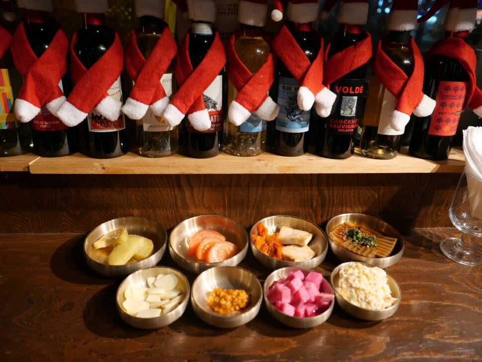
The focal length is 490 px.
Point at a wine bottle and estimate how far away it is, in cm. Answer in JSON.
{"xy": [95, 123], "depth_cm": 80.4}
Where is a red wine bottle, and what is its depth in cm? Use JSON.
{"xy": [46, 121], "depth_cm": 80.0}
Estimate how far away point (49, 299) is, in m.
0.783
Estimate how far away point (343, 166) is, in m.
0.850
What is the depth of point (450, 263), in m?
0.889
